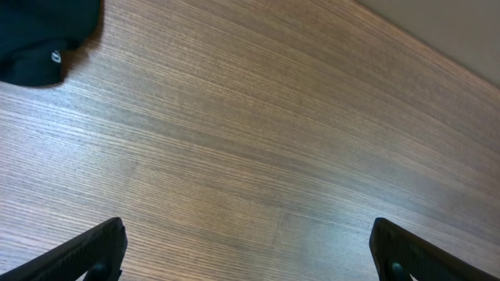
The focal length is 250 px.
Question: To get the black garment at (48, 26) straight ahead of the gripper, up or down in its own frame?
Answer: Move up.

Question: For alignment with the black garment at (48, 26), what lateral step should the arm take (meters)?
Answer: Maybe 0.171 meters to the left.

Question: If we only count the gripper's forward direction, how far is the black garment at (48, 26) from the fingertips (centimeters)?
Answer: Approximately 16.2 centimeters.

